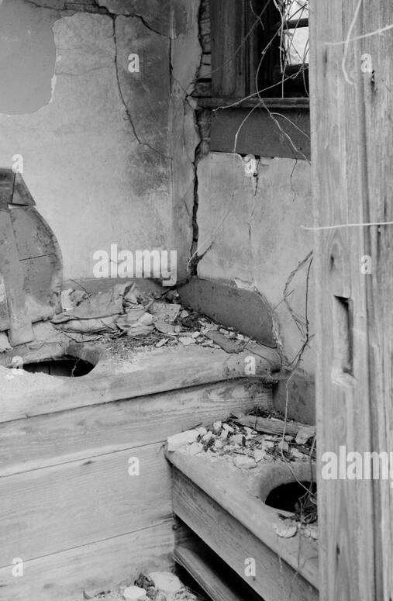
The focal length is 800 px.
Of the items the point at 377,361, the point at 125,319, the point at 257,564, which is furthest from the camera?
the point at 125,319

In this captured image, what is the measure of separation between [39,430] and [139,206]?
1552mm

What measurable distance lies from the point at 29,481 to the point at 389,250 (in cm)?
163

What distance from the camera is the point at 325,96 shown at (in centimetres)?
165

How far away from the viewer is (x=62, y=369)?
3.62m

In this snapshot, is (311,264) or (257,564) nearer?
(257,564)

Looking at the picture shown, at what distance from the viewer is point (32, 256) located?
358 centimetres

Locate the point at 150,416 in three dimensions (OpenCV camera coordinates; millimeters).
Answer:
(-173, 434, 2985)

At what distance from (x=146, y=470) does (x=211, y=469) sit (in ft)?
0.98

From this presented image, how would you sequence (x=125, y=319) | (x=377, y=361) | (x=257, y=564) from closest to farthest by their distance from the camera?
(x=377, y=361) < (x=257, y=564) < (x=125, y=319)

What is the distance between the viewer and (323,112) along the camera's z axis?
1665 mm

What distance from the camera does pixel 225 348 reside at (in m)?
3.31

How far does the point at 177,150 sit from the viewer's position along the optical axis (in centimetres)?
396

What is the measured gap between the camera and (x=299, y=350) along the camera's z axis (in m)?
3.17

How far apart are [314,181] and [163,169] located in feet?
7.75

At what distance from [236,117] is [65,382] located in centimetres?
140

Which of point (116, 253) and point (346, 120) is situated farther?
point (116, 253)

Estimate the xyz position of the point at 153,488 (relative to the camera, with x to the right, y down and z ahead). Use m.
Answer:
(-0.16, 0.70, 2.97)

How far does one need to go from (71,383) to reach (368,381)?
4.83 feet

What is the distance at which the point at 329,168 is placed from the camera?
1.67 m

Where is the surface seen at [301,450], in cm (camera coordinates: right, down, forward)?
(38, 55, 295)

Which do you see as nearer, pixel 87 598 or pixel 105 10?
pixel 87 598

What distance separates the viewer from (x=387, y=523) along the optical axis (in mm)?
1617
